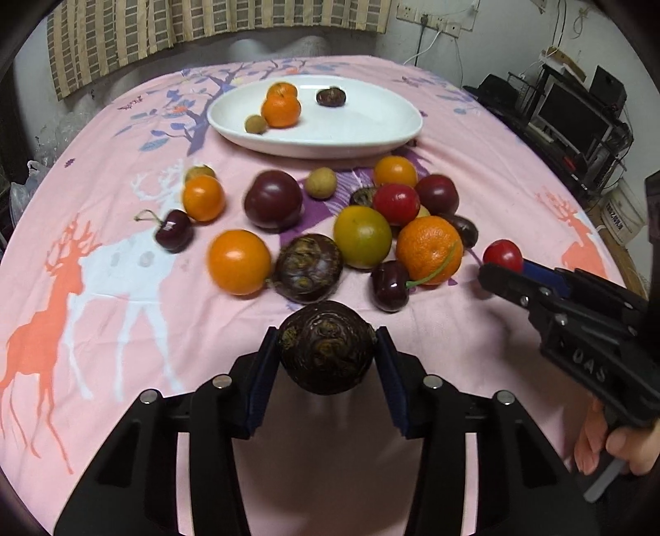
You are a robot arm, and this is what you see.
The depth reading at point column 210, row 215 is 17.1cm.
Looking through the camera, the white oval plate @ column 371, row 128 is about 27.3cm away.
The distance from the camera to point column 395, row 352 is 9.6cm.
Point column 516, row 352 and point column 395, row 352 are 11.8cm apart.
